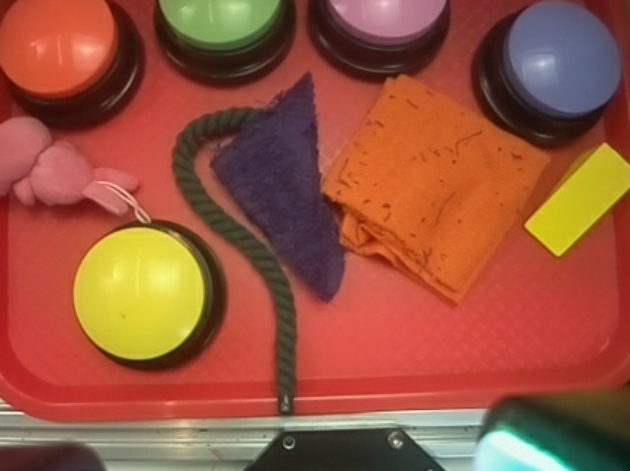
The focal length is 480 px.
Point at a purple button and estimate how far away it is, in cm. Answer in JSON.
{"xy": [559, 58], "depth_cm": 25.8}
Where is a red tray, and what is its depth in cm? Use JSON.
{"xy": [440, 354], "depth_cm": 28.5}
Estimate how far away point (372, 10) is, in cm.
25.6
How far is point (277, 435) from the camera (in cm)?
27.7
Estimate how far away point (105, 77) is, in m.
0.272
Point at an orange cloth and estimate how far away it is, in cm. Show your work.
Pixel: (440, 180)
Edge pixels: (350, 143), (505, 235)
Size in the image = sqrt((505 - 350)**2 + (235 - 143)**2) = 180 px
Real size ~ 10.5 cm
Depth = focal length * real size / size in the image = 480 * 10.5 / 180 = 28.0 cm
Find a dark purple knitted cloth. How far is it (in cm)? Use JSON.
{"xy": [280, 180], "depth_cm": 27.4}
